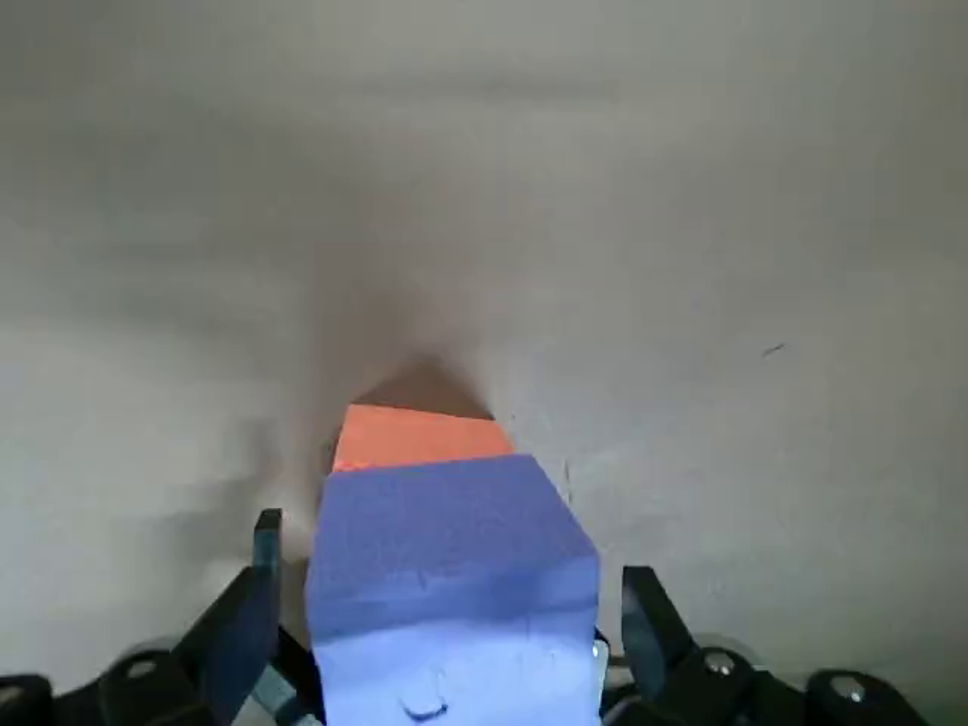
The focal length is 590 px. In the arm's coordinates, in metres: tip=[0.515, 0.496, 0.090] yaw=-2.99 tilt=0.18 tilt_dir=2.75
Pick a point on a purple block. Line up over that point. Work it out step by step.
Purple block: at (451, 586)
Where the gripper would land: (453, 570)
Offset right in the image ~ -0.005 m
Offset up in the image ~ 0.022 m, ignoring height (the point only appears below the landing spot because of the viewpoint)
Image right, in the arm's axes = (cos(yaw), sin(yaw)) = (cos(-2.99), sin(-2.99)) = (-0.989, -0.151)
Image up, in the arm's axes = (-sin(yaw), cos(yaw)) = (0.151, -0.989)
Move = offset right * image right + offset up * image up = -0.005 * (-0.989, -0.151) + 0.022 * (0.151, -0.989) = (0.008, -0.021) m
Target = tip + move = (0.515, 0.496) + (0.008, -0.021) = (0.523, 0.475) m
Length of the move = sqrt(0.008**2 + (-0.021)**2) = 0.022 m
Lined up before moving (within 0.02 m)? 0.022 >= 0.02, so no
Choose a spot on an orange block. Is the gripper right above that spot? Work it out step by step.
Orange block: at (378, 437)
Where the gripper would land: (453, 570)
Offset right in the image ~ -0.020 m
Offset up in the image ~ 0.022 m
Image right, in the arm's axes = (cos(yaw), sin(yaw)) = (cos(-2.99), sin(-2.99)) = (-0.989, -0.151)
Image up, in the arm's axes = (-sin(yaw), cos(yaw)) = (0.151, -0.989)
Move = offset right * image right + offset up * image up = -0.020 * (-0.989, -0.151) + 0.022 * (0.151, -0.989) = (0.023, -0.019) m
Target = tip + move = (0.515, 0.496) + (0.023, -0.019) = (0.538, 0.477) m
Length of the move = sqrt(0.023**2 + (-0.019)**2) = 0.030 m
Lined up (within 0.02 m)? 0.030 >= 0.02, so no
